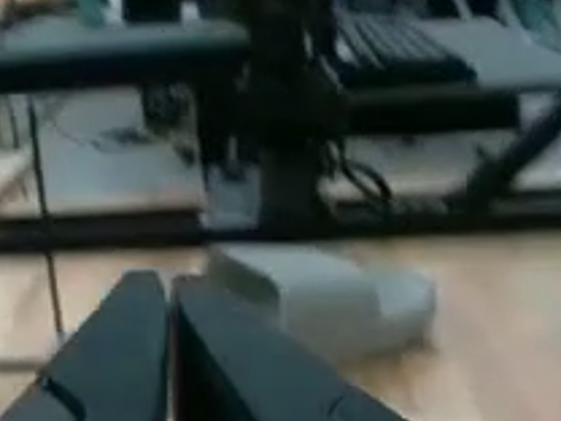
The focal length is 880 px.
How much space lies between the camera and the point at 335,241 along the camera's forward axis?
2.625 feet

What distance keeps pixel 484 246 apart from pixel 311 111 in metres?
0.175

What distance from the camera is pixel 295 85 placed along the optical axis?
731 mm

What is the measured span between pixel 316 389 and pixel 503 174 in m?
0.763

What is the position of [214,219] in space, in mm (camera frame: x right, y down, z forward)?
(-63, 8, 814)

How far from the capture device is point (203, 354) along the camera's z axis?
0.277 ft

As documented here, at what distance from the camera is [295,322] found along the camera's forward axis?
0.547 metres

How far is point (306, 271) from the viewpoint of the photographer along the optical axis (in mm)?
572

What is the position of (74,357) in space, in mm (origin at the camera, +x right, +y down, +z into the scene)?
(-19, 13, 79)

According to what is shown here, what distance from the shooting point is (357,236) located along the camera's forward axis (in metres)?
0.800

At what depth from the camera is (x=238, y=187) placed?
825mm

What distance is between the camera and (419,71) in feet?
3.581

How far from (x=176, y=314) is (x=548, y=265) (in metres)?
0.664

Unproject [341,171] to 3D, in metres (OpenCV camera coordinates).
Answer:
(0.052, -0.037, 0.831)

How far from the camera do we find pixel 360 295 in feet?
1.860
